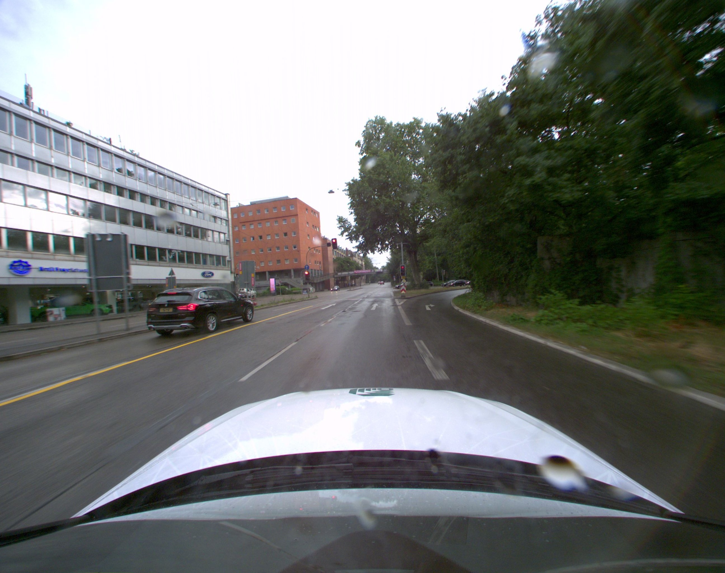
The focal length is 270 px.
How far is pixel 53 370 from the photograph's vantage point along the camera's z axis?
5.52 meters

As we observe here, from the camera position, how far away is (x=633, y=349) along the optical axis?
4.89 meters

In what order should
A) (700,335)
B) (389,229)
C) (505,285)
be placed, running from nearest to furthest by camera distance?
1. (700,335)
2. (505,285)
3. (389,229)

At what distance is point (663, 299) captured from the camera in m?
7.24

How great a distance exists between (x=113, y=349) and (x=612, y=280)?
16.3 m

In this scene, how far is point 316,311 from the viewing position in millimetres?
15751

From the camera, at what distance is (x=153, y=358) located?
6.18m

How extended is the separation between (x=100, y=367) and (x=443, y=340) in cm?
775

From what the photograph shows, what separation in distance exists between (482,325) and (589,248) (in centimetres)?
554

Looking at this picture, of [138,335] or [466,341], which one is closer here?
[466,341]

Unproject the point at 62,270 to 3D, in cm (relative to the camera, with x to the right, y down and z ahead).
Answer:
(-2532, -114, 2249)

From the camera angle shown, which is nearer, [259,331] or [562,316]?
[562,316]

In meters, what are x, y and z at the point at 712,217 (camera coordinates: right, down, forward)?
(8.27, -1.59, 6.50)

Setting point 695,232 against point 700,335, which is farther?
point 695,232

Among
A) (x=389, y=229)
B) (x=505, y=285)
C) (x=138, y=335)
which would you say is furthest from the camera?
(x=389, y=229)

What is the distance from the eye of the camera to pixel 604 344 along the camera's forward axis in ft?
17.4

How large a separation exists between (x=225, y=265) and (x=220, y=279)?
253 cm

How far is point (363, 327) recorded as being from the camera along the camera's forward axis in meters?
9.62

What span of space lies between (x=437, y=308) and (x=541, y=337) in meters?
10.1

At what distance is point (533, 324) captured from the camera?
7.72 metres

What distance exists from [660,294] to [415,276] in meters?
37.7

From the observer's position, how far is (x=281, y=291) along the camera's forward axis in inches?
2718

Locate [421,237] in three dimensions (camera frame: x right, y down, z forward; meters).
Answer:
(9.47, -8.28, 48.10)
